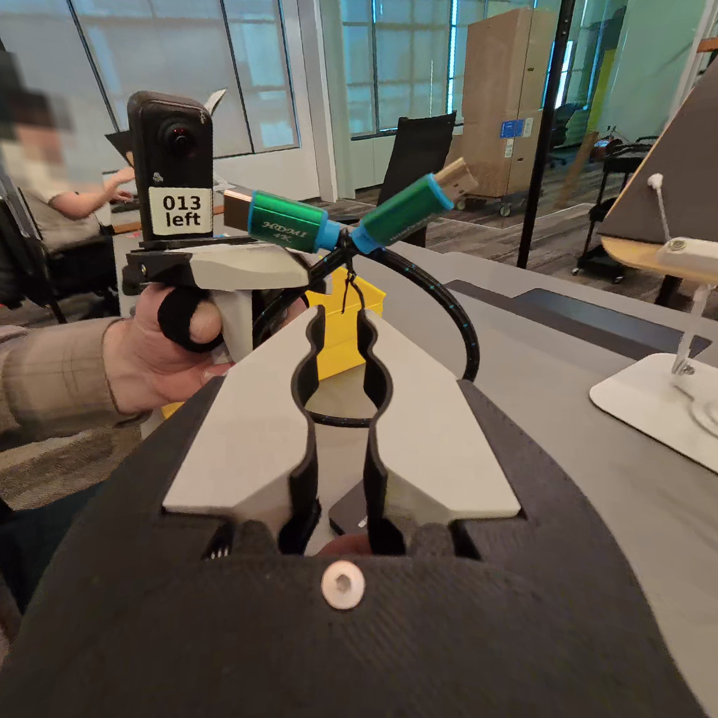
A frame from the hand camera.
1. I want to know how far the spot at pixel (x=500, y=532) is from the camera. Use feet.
0.2 ft from the camera.
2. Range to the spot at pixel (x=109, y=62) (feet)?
Somewhere near 11.4 ft.
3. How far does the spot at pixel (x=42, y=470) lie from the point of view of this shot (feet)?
It's 4.2 ft away.
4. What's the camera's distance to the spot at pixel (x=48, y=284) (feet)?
Somewhere near 5.4 ft.
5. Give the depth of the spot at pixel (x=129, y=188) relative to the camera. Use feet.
It's about 5.6 ft away.
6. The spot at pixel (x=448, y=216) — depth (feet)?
Around 12.6 ft.
